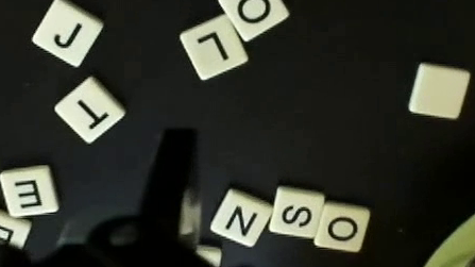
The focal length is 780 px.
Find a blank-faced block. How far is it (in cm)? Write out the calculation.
Position in the image: (440, 89)
Edges: (413, 85), (464, 98)
Apparent size = sqrt((464 - 413)**2 + (98 - 85)**2) = 53 px
Real size ~ 2.0 cm
Distance = focal length * real size / apparent size = 780 * 2.0 / 53 = 29.4 cm
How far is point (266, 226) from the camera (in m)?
0.308
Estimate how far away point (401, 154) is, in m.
0.300
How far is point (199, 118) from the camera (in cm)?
29.1
